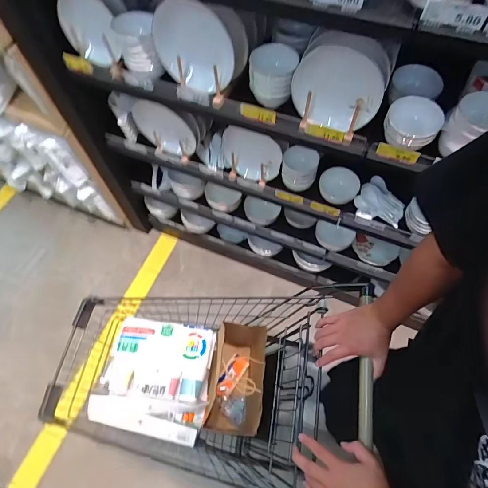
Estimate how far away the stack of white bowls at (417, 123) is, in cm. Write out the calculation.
Endpoints: (383, 123), (444, 123)
True size ≈ 14.5 cm
Size in pixels = 444 − 383 = 61 px
Focal length ≈ 340 px
Depth = focal length × true size / size in pixels = 340 × 14.5 / 61 = 80.8 cm
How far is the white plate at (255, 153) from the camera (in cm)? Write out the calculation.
Endpoints: (221, 153), (282, 153)
True size ≈ 19.6 cm
Size in pixels = 282 − 221 = 61 px
Depth = focal length × true size / size in pixels = 340 × 19.6 / 61 = 109.2 cm
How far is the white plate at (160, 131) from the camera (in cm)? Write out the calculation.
Endpoints: (132, 106), (195, 150)
True size ≈ 25.6 cm
Size in pixels = √((195 − 132)² + (150 − 106)²) = 77 px
Depth = focal length × true size / size in pixels = 340 × 25.6 / 77 = 113.0 cm
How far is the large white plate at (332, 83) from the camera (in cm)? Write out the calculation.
Endpoints: (291, 88), (385, 88)
True size ≈ 22.0 cm
Size in pixels = 385 − 291 = 94 px
Depth = focal length × true size / size in pixels = 340 × 22.0 / 94 = 79.6 cm
